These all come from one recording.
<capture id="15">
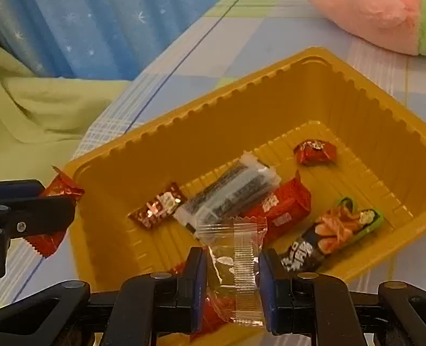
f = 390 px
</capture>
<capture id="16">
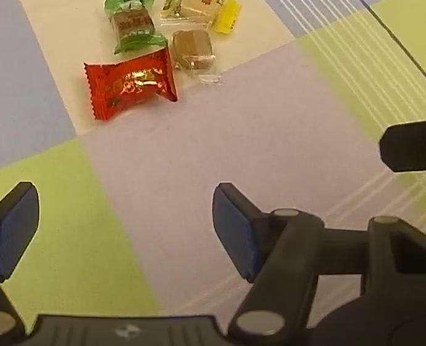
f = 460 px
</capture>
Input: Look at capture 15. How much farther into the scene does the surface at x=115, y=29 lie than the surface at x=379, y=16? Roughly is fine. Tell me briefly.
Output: The gap is 0.61 m.
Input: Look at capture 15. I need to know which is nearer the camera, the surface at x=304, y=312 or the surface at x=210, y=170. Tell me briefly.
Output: The surface at x=304, y=312 is closer to the camera.
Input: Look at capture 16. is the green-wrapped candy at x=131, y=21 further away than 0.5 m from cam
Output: no
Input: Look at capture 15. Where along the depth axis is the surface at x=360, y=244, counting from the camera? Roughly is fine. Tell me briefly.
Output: Estimated at 0.29 m.
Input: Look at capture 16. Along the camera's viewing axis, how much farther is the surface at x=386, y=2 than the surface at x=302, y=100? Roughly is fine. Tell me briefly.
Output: Around 0.05 m, I think.
